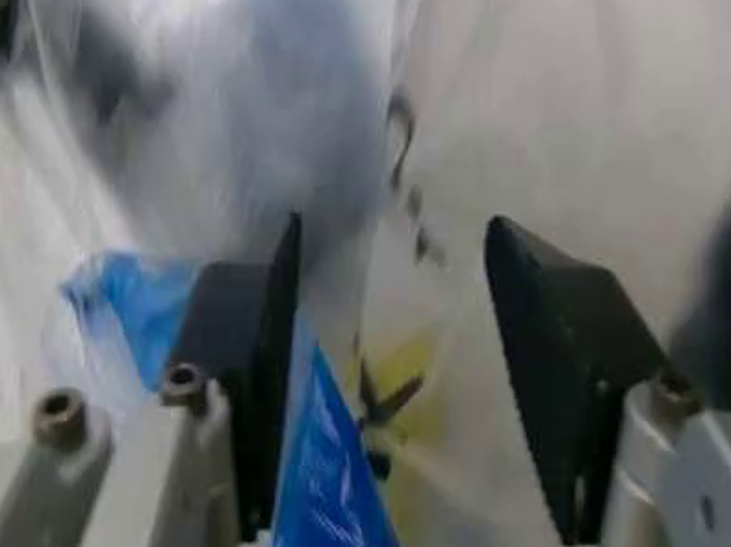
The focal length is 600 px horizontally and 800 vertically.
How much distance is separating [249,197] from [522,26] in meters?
0.196

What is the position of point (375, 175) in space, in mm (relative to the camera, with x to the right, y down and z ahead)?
(6, -42, 347)

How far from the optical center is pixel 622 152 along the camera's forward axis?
42.6 cm

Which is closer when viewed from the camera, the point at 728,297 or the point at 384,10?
the point at 384,10

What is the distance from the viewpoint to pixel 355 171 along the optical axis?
0.342 metres

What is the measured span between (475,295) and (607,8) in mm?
177

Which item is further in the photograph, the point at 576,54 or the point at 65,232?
the point at 576,54

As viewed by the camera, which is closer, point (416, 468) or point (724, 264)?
point (416, 468)

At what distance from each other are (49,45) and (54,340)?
107mm

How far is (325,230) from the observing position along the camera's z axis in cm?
33.8

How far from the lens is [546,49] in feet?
1.302

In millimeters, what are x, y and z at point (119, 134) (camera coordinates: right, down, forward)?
(-123, -52, 298)

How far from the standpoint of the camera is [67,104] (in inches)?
11.32

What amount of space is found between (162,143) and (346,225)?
0.342 ft

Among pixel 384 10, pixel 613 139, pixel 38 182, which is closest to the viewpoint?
pixel 38 182

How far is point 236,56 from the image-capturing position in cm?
31.5

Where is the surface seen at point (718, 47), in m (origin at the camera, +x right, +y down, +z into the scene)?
(0.265, -0.127, 0.459)

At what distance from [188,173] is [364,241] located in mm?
102

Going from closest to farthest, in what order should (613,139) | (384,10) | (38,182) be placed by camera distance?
1. (38,182)
2. (384,10)
3. (613,139)

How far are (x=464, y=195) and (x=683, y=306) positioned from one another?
0.199 metres

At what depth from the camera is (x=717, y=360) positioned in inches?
18.63

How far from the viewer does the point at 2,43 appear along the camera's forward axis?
0.854 feet

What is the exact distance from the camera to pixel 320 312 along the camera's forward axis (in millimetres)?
341
